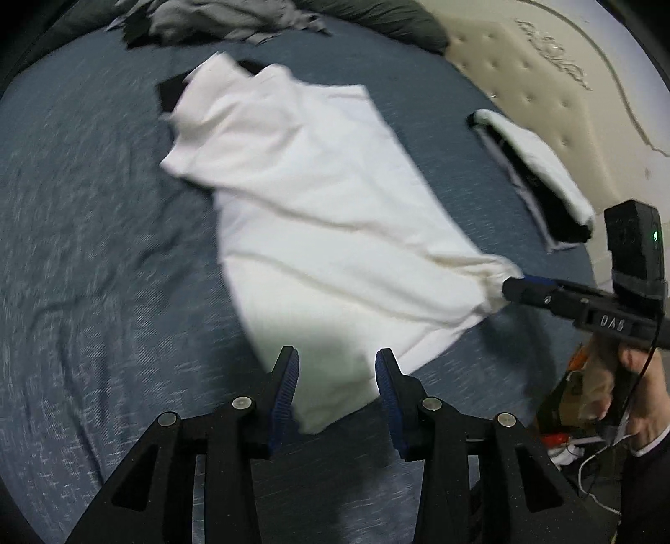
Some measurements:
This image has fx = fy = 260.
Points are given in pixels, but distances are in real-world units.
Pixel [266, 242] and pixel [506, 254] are 276 mm apart.
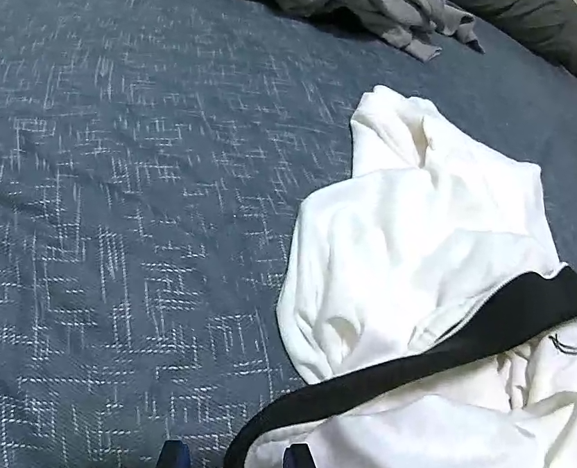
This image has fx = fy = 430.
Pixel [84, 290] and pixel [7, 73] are 177 mm apart.
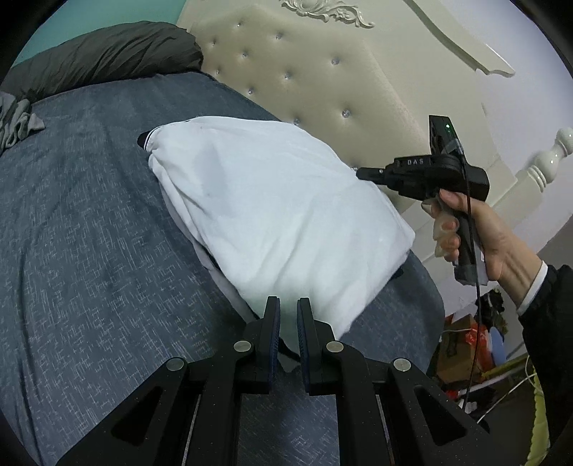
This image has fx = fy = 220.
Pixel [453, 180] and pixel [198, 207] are 263 mm apart.
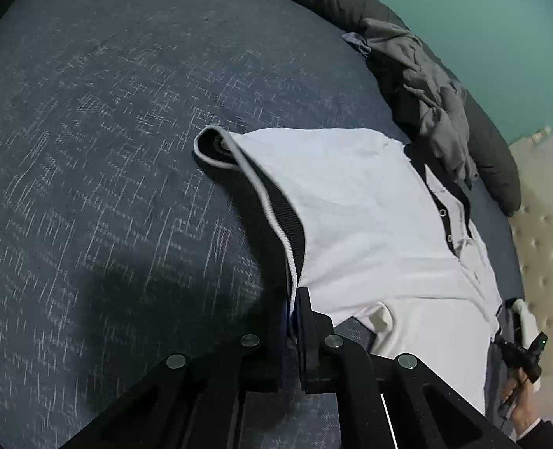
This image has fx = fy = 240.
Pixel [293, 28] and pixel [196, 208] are 396 mm apart.
